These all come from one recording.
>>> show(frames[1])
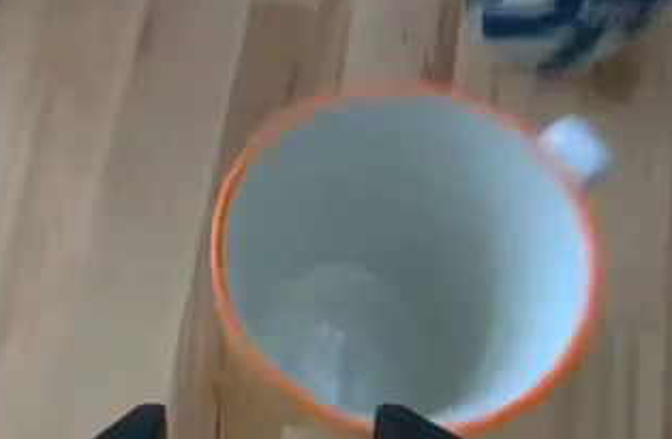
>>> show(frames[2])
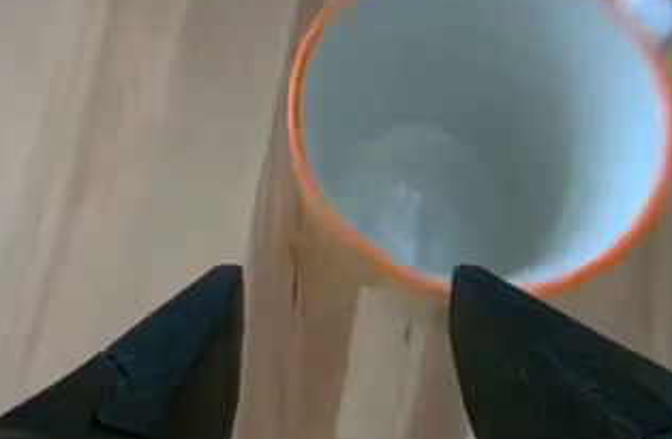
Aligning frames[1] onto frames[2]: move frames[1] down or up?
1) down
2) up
2) up

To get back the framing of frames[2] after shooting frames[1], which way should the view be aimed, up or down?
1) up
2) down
2) down

